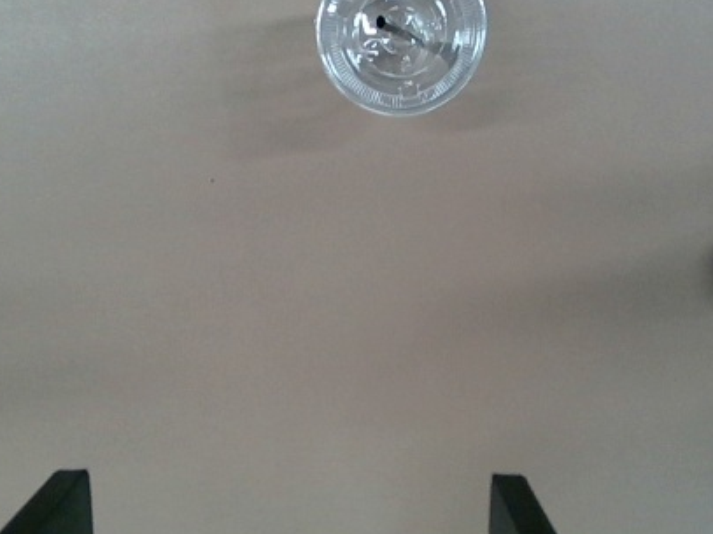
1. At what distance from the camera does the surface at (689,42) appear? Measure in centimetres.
52.8 centimetres
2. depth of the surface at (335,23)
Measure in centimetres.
39.3 centimetres
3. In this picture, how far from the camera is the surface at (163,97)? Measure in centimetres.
53.5 centimetres
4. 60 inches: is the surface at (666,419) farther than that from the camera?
No
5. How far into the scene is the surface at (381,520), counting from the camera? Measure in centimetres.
65.3 centimetres
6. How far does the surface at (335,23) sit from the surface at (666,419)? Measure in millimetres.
468 millimetres
